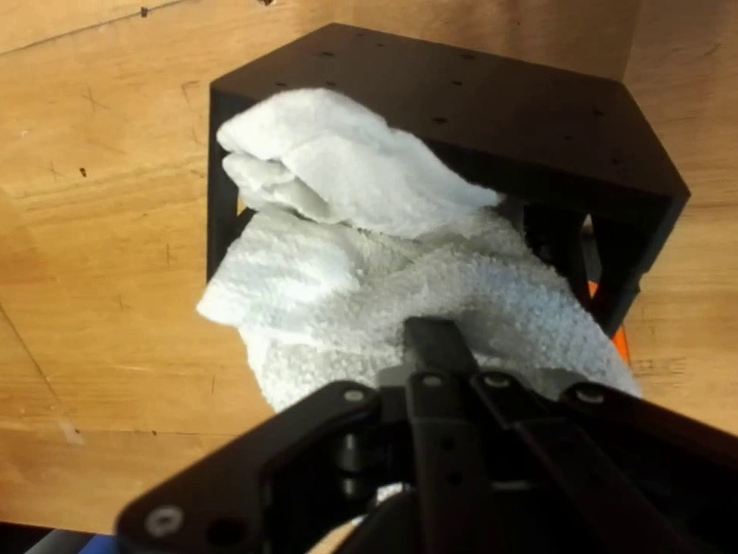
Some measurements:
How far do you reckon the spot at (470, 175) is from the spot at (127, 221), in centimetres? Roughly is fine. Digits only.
27
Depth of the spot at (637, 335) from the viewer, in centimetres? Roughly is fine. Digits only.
32
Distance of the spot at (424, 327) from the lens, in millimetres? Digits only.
161
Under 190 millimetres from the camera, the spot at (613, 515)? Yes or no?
yes
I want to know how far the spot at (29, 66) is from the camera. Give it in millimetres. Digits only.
322
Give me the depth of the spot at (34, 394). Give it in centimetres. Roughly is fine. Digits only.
48
